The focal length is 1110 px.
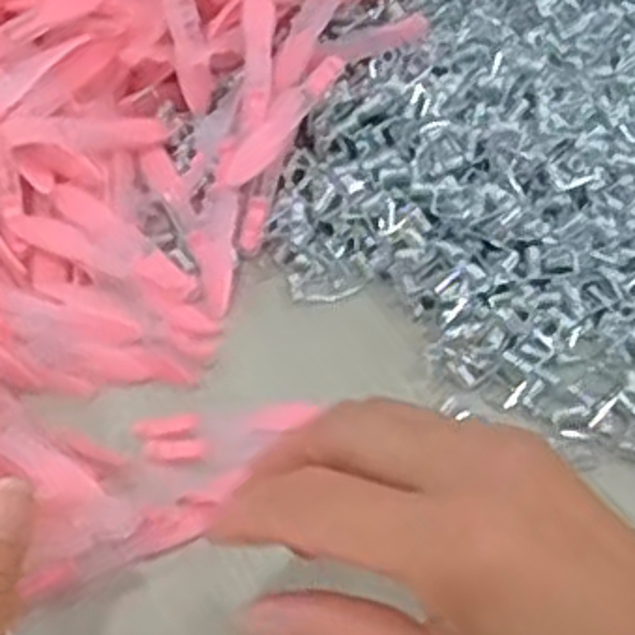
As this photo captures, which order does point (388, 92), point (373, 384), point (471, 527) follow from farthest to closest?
point (388, 92)
point (373, 384)
point (471, 527)

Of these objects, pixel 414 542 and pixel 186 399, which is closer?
pixel 414 542

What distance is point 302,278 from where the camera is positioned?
0.482m

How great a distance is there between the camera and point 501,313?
450mm

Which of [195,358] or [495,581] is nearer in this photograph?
[495,581]

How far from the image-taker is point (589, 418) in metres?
0.427

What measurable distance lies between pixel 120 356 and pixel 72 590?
0.311 feet

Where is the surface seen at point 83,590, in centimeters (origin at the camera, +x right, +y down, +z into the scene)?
(-8.2, 9.7, 40.9)

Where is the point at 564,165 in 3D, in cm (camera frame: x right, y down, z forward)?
(10.6, -6.5, 46.6)

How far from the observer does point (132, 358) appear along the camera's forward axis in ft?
1.503

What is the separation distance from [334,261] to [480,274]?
0.065 m

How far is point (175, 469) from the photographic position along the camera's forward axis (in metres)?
0.430

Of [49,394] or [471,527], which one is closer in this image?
[471,527]

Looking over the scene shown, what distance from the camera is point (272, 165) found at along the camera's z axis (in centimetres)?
49.1

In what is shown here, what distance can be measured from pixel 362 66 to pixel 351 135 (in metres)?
0.037

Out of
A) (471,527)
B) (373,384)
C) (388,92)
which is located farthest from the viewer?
(388,92)

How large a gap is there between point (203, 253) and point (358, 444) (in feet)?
0.657

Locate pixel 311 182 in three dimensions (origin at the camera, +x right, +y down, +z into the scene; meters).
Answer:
(-0.002, -0.059, 0.486)

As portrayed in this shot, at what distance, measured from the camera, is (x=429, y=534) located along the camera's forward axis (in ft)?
0.899

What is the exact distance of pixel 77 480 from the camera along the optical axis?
420 mm

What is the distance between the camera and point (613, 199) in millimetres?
466

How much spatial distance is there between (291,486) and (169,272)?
201 mm

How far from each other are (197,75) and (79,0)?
0.059 metres
